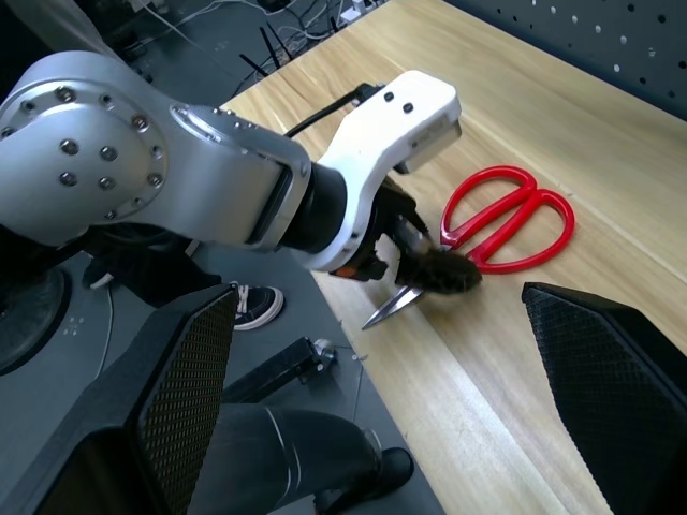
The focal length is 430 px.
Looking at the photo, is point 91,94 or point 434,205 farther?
point 434,205

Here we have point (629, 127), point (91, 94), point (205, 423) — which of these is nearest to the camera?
point (205, 423)

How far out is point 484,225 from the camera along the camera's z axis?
1.048 feet

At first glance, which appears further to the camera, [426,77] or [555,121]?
[555,121]

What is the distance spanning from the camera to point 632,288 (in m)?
0.26

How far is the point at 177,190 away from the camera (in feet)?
0.57

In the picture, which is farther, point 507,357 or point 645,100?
point 645,100

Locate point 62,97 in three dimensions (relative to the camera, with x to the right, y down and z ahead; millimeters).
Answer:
(-93, -54, 141)

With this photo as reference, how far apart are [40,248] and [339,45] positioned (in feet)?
1.50

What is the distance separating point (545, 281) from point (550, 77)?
0.678 ft

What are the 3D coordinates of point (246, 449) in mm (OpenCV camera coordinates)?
(-75, 157, 344)

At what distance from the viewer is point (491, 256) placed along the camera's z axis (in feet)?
1.00

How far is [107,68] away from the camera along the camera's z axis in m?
0.15

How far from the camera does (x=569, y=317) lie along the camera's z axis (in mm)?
84

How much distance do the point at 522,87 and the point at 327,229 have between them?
0.901ft

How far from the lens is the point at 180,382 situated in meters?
0.07

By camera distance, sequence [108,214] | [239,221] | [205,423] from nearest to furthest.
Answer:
[205,423], [108,214], [239,221]

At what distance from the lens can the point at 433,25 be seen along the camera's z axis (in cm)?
48.1

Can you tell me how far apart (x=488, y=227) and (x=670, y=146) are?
13.8cm

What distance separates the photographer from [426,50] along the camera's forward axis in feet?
1.51

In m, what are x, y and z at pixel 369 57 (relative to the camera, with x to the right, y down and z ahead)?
(0.036, -0.233, 0.491)

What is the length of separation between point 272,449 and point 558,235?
28.8cm

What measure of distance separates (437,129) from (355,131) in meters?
0.04
